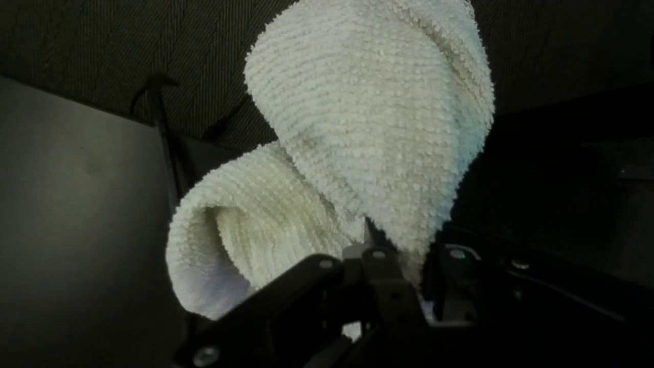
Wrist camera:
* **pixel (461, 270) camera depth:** 11.7 centimeters.
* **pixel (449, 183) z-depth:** 14.1 centimeters.
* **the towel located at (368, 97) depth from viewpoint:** 14.0 centimeters.
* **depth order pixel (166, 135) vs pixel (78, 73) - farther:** Pixel (78, 73).
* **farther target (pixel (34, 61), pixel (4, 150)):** Pixel (34, 61).
